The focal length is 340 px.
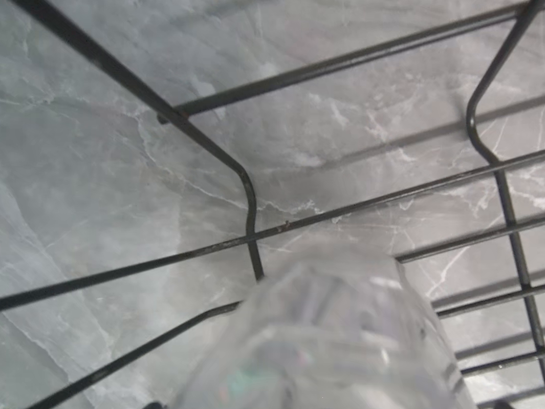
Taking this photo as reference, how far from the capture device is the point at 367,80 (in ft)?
0.523

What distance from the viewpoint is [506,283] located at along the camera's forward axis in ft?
0.466

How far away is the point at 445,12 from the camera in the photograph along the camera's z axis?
6.02 inches

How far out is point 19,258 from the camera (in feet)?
0.633

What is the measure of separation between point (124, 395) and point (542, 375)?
0.202 metres

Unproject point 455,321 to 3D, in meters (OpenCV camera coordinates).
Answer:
(0.086, 0.052, 0.147)

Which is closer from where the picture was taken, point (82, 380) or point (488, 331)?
point (488, 331)

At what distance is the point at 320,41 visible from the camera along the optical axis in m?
0.165

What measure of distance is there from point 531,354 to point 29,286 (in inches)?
9.64

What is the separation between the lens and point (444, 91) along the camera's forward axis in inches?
5.96

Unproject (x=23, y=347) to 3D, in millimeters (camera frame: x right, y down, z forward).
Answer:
(-120, 67, 191)

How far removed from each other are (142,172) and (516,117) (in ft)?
0.588

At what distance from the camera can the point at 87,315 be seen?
0.606 feet

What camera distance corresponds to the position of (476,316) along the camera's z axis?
145 mm

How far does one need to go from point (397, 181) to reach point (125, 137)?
13.2cm

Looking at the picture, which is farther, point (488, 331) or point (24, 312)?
point (24, 312)
